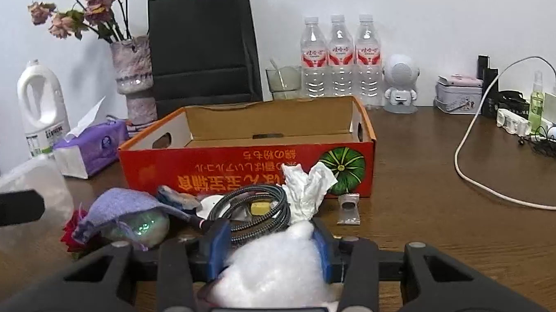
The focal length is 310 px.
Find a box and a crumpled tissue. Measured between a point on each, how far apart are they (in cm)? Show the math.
Box: at (227, 169), depth ≈ 35.8 cm
Crumpled tissue: at (305, 190), depth ≈ 29.0 cm
Gap in the image plane ≈ 8.5 cm
Depth gap = 35.8 − 29.0 = 6.8 cm
Distance = √(gap in the image plane² + depth gap²) = √(8.5² + 6.8²) = 10.9 cm
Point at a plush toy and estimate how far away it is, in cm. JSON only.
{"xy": [272, 272], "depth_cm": 10.0}
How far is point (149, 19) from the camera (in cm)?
66.8
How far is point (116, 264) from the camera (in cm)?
7.5
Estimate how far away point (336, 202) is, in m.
0.34
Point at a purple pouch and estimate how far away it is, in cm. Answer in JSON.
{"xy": [120, 210], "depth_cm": 26.0}
